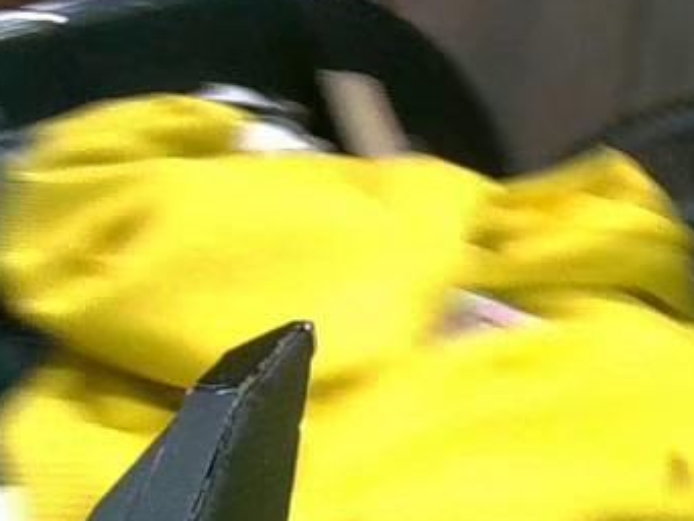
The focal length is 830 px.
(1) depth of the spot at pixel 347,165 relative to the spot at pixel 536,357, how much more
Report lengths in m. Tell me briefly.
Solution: Something like 0.059 meters.
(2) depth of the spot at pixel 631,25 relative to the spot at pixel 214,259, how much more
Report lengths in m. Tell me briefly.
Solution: Something like 0.662 meters.
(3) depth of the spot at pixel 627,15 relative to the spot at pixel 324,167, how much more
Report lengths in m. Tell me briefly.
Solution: Something like 0.639 meters.
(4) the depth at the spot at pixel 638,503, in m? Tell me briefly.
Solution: Somewhere near 0.133 meters.
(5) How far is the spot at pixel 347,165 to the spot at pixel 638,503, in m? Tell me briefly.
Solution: About 0.121 meters apart.
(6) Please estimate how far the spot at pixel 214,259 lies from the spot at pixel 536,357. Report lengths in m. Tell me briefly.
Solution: About 0.075 meters apart.
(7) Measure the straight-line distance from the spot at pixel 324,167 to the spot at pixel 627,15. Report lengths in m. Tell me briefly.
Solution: About 0.746 meters, straight-line.
